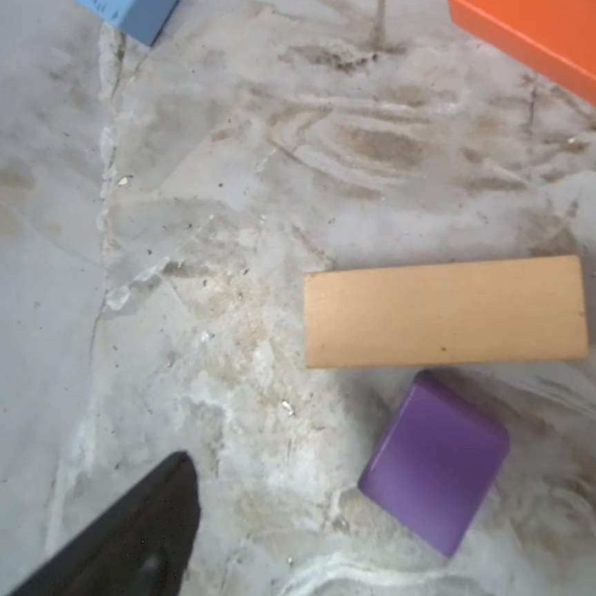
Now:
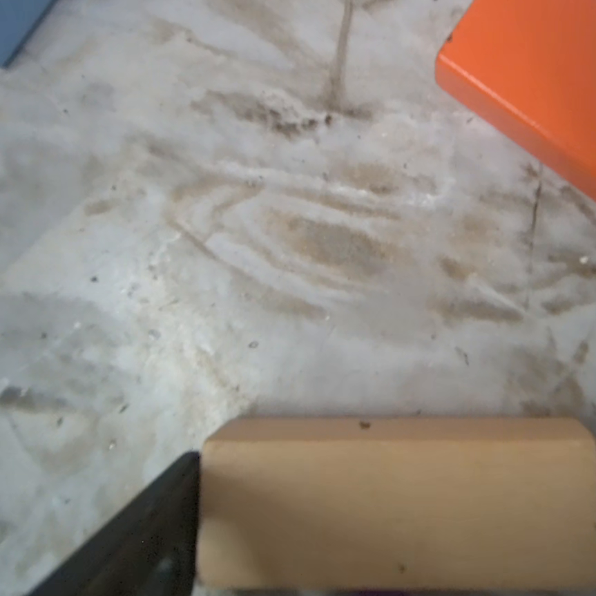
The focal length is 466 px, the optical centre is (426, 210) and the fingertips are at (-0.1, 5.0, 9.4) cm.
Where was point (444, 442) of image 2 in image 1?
[469, 264]
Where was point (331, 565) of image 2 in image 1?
[395, 350]
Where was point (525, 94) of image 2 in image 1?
[514, 15]
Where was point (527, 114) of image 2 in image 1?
[515, 28]
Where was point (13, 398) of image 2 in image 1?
[173, 269]
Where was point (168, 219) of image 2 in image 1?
[267, 139]
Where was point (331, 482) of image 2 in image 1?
[391, 295]
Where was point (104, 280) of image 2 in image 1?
[227, 185]
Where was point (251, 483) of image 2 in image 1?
[337, 301]
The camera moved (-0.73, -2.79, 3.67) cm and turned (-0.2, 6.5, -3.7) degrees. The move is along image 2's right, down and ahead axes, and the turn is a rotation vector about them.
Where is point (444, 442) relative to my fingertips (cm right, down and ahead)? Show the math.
Same point in image 1: (469, 264)
Lens distortion: small
Without the rotation = (469, 264) rotated by (0.2, -6.5, 3.7) degrees = (413, 263)
Shift in y = 263 - 442 = -179 px
Pixels from centre = 263 - 210 = 53 px
Depth = (focal length * move down - pixels from centre * move ahead) / shift = (466 * (-2.79) - 53 * 3.67) / (-179) = (-1300.14 - 194.51) / (-179) = -1494.65 / (-179) = 8.3 cm
Right of the camera: about 0.3 cm
Down from the camera: about 3.9 cm
Offset = (right, down, depth) - fingertips = (0.3, 3.9, 8.3) - (-0.1, 5.0, 9.4) = (0.4, -1.1, -1.1) cm
Between the fingers? maybe
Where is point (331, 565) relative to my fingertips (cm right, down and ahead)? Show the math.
Same point in image 1: (395, 350)
Lens distortion: small
Without the rotation = (395, 350) rotated by (0.2, -6.5, 3.7) degrees = (332, 346)
Shift in y = 346 - 565 = -219 px
Pixels from centre = 346 - 210 = 136 px
Depth = (focal length * move down - pixels from centre * move ahead) / shift = (466 * (-2.79) - 136 * 3.67) / (-219) = (-1300.14 - 499.12) / (-219) = -1799.26 / (-219) = 8.2 cm
Right of the camera: about -1.7 cm
Down from the camera: about 5.9 cm
Offset = (right, down, depth) - fingertips = (-1.7, 5.9, 8.2) - (-0.1, 5.0, 9.4) = (-1.6, 0.9, -1.2) cm
Between the fingers? yes
